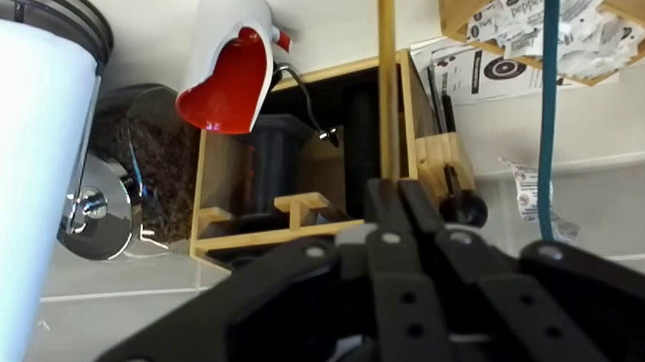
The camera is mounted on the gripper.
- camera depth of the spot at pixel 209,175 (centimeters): 62.3
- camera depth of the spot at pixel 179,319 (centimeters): 9.8
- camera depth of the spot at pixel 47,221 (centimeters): 45.2
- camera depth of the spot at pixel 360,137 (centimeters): 59.7
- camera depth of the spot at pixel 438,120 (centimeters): 54.9
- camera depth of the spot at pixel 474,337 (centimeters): 10.2
